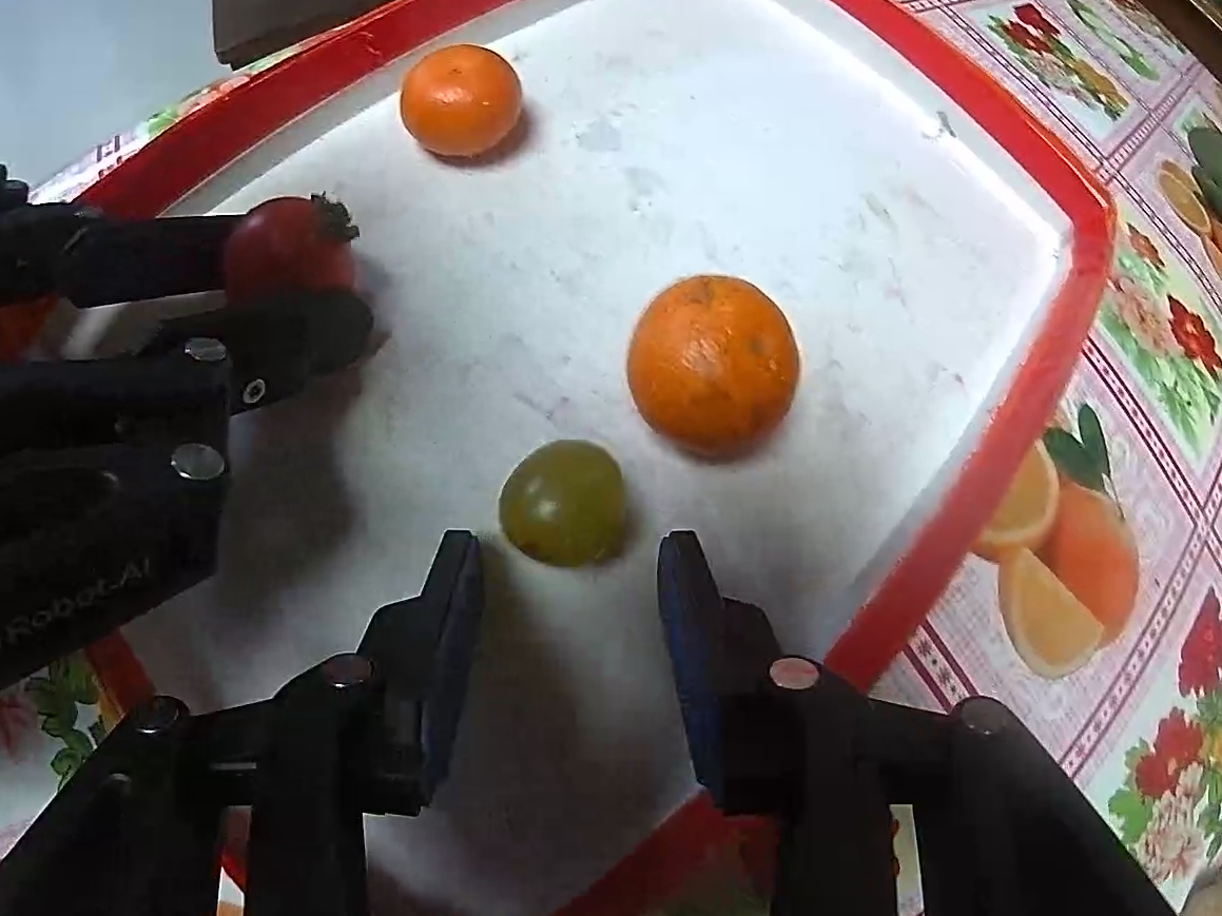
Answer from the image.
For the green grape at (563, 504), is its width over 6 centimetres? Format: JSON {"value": false}
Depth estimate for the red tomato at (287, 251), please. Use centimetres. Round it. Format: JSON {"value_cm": 13}
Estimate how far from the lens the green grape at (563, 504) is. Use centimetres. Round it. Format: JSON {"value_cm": 12}
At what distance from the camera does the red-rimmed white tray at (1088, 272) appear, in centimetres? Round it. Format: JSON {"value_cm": 15}
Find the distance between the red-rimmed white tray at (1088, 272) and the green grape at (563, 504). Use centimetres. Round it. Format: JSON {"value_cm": 18}
